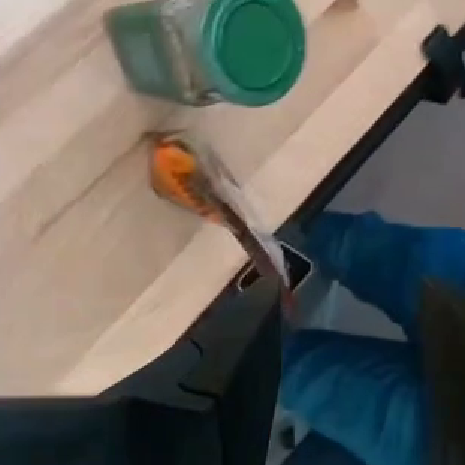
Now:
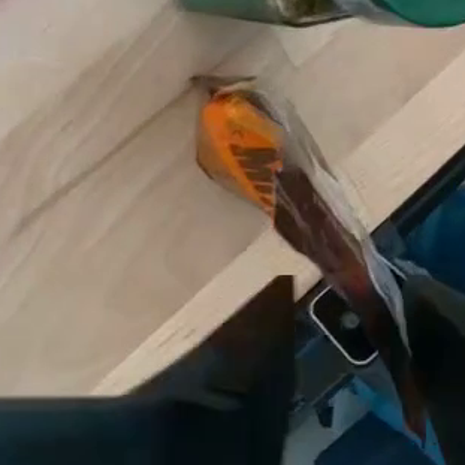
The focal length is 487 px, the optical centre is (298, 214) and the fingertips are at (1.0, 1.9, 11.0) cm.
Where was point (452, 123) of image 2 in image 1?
[326, 149]
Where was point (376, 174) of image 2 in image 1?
[275, 188]
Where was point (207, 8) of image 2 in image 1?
[149, 91]
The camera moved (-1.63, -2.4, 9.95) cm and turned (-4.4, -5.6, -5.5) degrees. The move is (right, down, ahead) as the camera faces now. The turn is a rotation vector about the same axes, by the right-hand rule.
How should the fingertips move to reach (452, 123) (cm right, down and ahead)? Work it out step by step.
Same point in image 1: (326, 149)
Lens distortion: small
Corrected for the turn = (326, 149) rotated by (4.4, 5.6, 5.5) degrees = (383, 115)
Shift in x = 383 - 452 = -69 px
Pixels from centre = 383 - 298 = 85 px
Depth = (focal length * move right - pixels from centre * move ahead) / shift = (487 * (-1.63) - 85 * 9.95) / (-69) = (-793.81 - 845.75) / (-69) = -1639.56 / (-69) = 23.8 cm
Right of the camera = (x - centre x) * depth / focal length = (452 - 298) * 23.8 / 487 = 7.5 cm
Down from the camera = (y - centre y) * depth / focal length = (123 - 214) * 23.8 / 487 = -4.4 cm
From the fingertips = (right, down, depth) - fingertips = (7.5, -4.4, 23.8) - (1.0, 1.9, 11.0) = (6.5, -6.3, 12.8) cm
Between the fingers? no
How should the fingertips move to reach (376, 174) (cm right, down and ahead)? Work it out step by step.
Same point in image 1: (275, 188)
Lens distortion: small
Corrected for the turn = (275, 188) rotated by (4.4, 5.6, 5.5) degrees = (327, 150)
Shift in x = 327 - 376 = -49 px
Pixels from centre = 327 - 298 = 29 px
Depth = (focal length * move right - pixels from centre * move ahead) / shift = (487 * (-1.63) - 29 * 9.95) / (-49) = (-793.81 - 288.55) / (-49) = -1082.36 / (-49) = 22.1 cm
Right of the camera = (x - centre x) * depth / focal length = (376 - 298) * 22.1 / 487 = 3.5 cm
Down from the camera = (y - centre y) * depth / focal length = (174 - 214) * 22.1 / 487 = -1.8 cm
From the fingertips = (right, down, depth) - fingertips = (3.5, -1.8, 22.1) - (1.0, 1.9, 11.0) = (2.5, -3.7, 11.1) cm
Between the fingers? no
